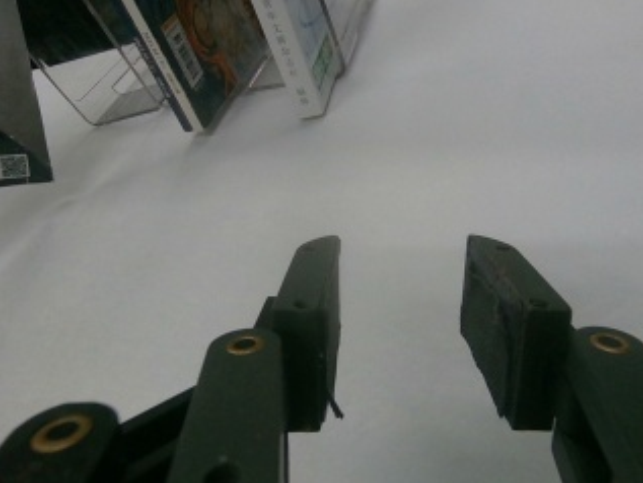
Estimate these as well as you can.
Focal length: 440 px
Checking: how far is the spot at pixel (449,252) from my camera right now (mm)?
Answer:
167 millimeters.
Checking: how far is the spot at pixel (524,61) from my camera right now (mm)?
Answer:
232 millimeters.
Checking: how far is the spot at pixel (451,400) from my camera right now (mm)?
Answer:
131 millimeters.
